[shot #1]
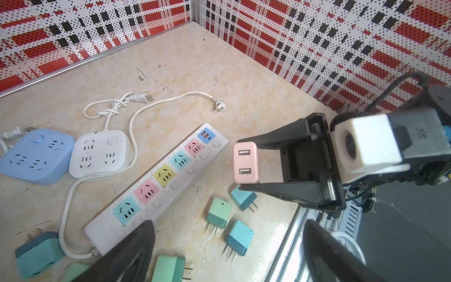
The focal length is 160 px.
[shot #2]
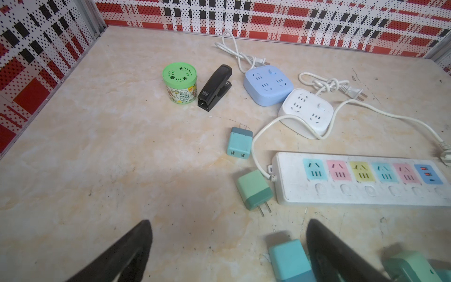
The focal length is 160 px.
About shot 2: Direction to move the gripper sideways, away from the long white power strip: left.
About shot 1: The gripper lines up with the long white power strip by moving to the left.
